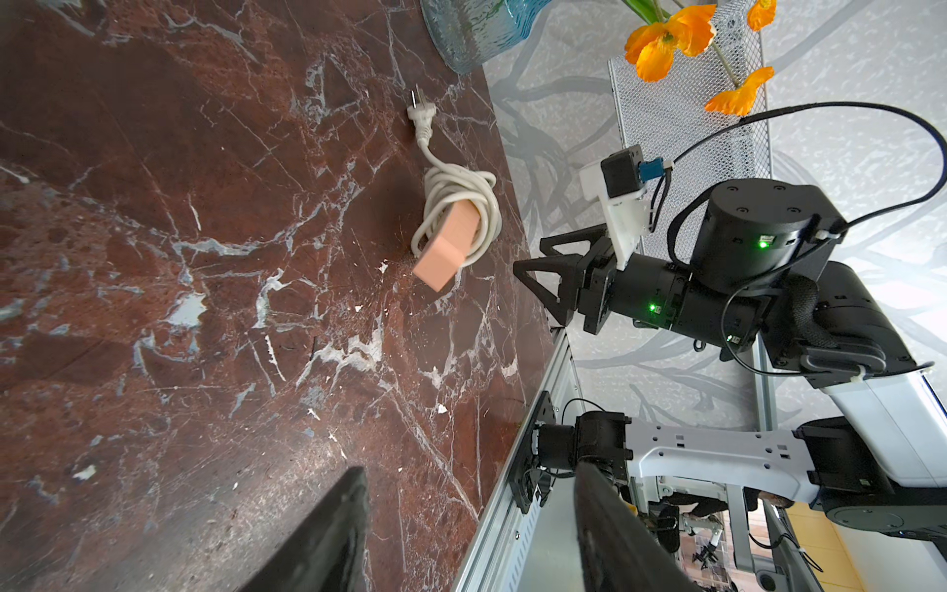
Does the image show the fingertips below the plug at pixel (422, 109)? yes
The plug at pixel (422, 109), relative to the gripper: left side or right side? left
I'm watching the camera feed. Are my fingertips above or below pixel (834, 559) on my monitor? above
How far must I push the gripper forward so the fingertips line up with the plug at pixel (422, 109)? 377 mm
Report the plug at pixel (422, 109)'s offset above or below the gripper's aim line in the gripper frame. 93 mm up
